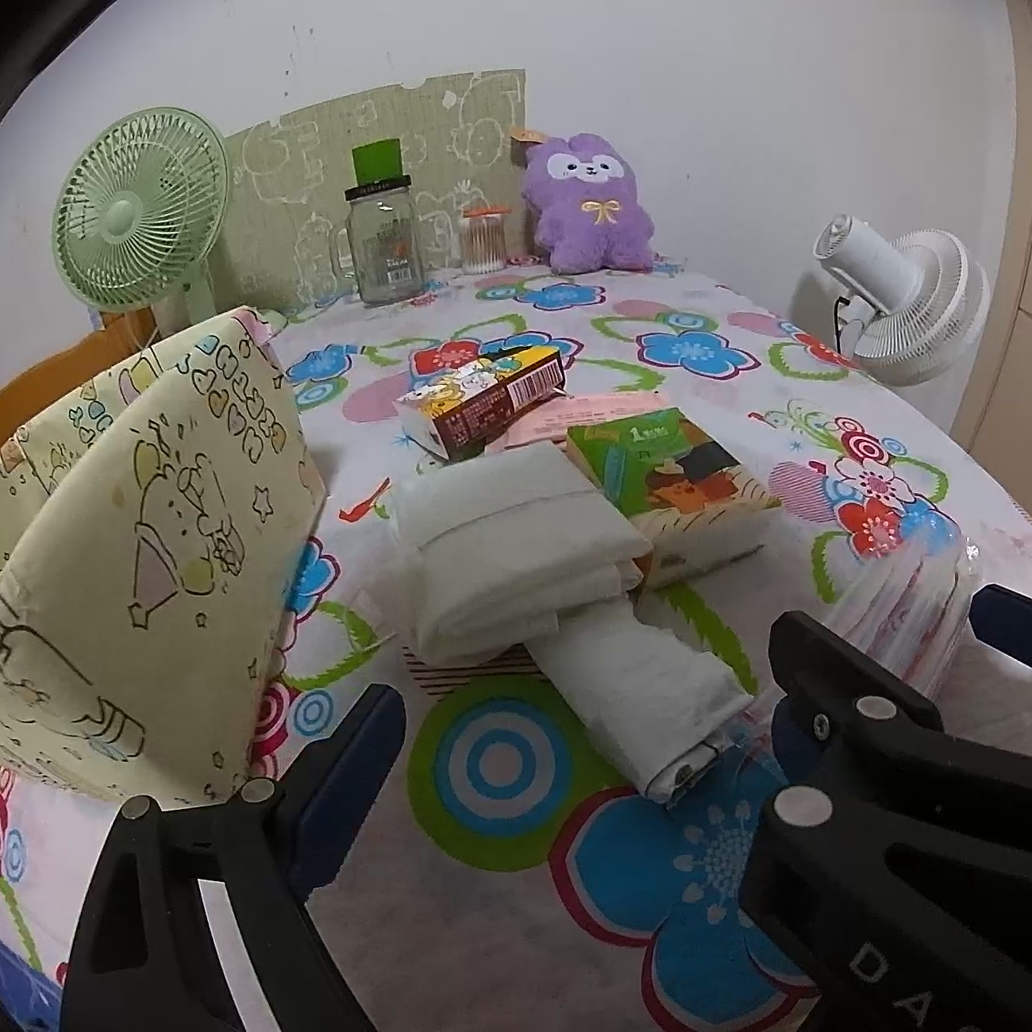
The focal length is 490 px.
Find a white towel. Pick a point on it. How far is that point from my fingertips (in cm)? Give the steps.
Where the fingertips would meet: at (584, 682), depth ≈ 13.1 cm
White towel: at (652, 700), depth ≈ 11.4 cm
Ahead = object depth - fingertip depth = 11.4 - 13.1 = -1.7 cm
Right of the fingertips ≈ 1.7 cm
Down from the fingertips ≈ 0.0 cm
Distance = √(ahead² + right² + down²) = √((-1.7)² + 1.7² + 0.0²) = 2.4 cm
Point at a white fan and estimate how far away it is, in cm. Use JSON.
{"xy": [918, 295], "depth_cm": 50.7}
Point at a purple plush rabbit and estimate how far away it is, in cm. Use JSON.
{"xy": [582, 187], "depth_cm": 42.6}
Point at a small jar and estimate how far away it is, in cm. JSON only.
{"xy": [379, 231], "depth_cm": 38.0}
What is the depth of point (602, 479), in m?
0.17
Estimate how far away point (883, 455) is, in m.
0.22
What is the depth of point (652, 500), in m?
0.16
